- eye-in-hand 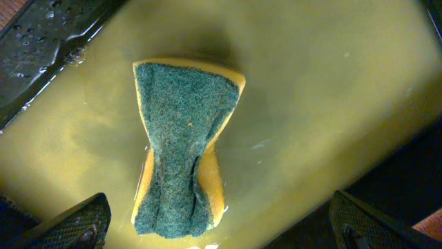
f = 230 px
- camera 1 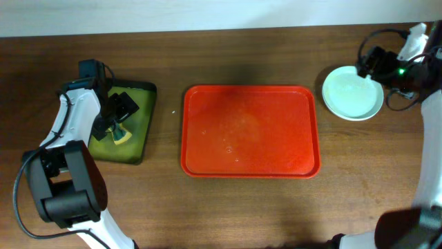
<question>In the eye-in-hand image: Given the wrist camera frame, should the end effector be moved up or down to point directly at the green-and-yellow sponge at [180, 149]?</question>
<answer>Up.</answer>
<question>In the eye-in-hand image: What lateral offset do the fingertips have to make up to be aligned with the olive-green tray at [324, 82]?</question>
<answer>Right by 6.2 cm.</answer>
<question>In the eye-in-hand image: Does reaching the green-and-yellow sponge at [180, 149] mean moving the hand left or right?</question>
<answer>Left.</answer>
